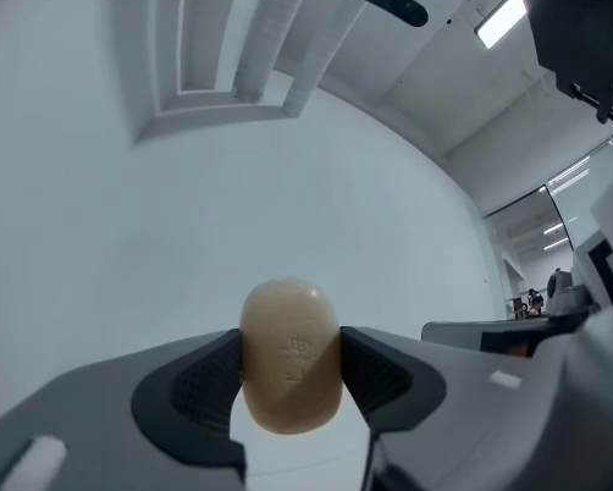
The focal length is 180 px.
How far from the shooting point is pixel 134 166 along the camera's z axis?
36.9 centimetres

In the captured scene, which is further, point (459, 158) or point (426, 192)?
point (459, 158)

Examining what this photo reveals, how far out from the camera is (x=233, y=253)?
16.66 inches

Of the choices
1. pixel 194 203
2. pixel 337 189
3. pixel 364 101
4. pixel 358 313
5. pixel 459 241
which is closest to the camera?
pixel 194 203

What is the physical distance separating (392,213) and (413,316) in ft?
1.464

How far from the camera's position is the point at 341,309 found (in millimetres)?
500

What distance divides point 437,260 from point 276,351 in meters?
1.039

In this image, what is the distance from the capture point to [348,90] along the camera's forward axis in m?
1.617

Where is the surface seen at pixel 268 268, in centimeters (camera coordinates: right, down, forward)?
(-9.5, 5.7, 44.9)

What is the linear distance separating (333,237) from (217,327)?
410 mm

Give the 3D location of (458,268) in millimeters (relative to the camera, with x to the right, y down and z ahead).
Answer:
(942, 140, 966)

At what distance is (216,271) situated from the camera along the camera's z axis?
1.283ft

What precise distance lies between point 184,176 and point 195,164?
0.055 metres

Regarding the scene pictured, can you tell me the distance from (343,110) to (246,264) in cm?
114.1

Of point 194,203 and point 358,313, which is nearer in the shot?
point 194,203

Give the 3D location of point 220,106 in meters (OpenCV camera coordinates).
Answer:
(-0.332, -0.548, 0.578)

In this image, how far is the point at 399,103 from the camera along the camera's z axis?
1898mm

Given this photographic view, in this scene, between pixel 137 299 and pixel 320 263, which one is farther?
pixel 320 263

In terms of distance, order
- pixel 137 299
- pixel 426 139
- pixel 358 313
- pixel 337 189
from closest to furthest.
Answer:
pixel 137 299
pixel 358 313
pixel 337 189
pixel 426 139

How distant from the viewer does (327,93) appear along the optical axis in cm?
103.4

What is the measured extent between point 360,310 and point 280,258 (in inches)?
11.34

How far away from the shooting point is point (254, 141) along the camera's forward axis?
22.95 inches

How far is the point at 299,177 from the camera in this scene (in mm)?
607
